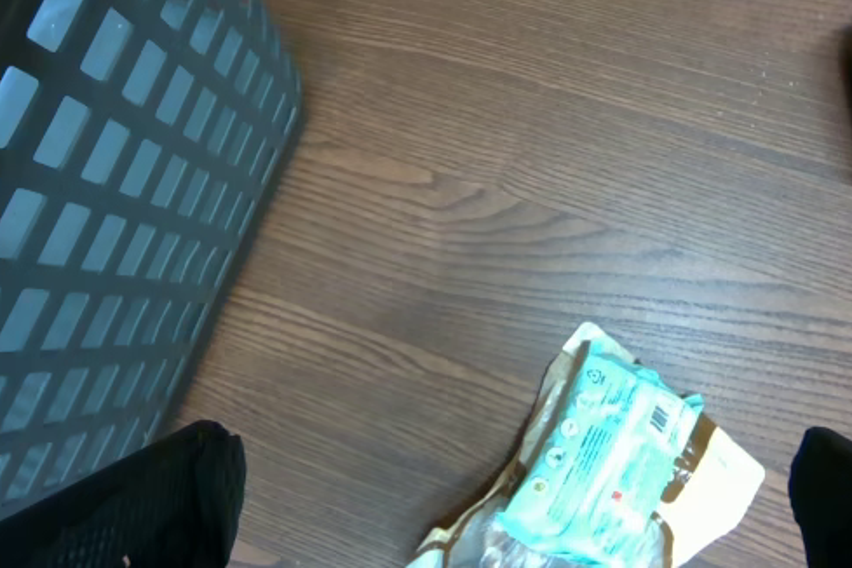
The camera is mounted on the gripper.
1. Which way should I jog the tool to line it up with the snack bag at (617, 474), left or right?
Right
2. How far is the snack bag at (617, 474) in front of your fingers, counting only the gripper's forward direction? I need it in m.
Approx. 0.173 metres
